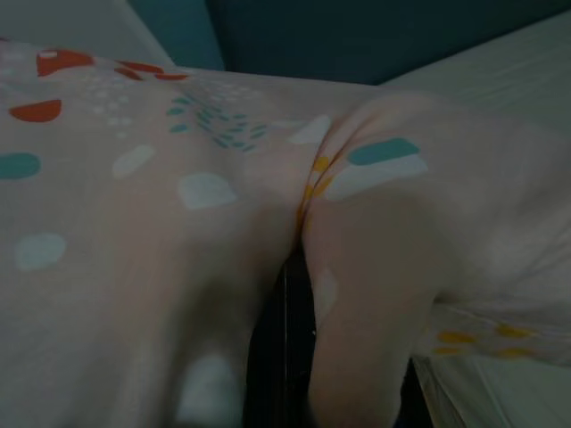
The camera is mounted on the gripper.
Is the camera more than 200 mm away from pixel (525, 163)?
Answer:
no
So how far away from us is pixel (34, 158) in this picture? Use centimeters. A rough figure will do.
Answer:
Around 10 cm.
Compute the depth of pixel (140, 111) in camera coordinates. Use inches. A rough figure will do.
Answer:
Maybe 4 in.
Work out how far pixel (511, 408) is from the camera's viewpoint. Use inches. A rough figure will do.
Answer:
It's roughly 14 in from the lens.
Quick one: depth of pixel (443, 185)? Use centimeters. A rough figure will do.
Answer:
Roughly 9 cm from the viewpoint.
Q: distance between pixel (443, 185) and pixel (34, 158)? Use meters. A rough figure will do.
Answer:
Approximately 0.11 m.
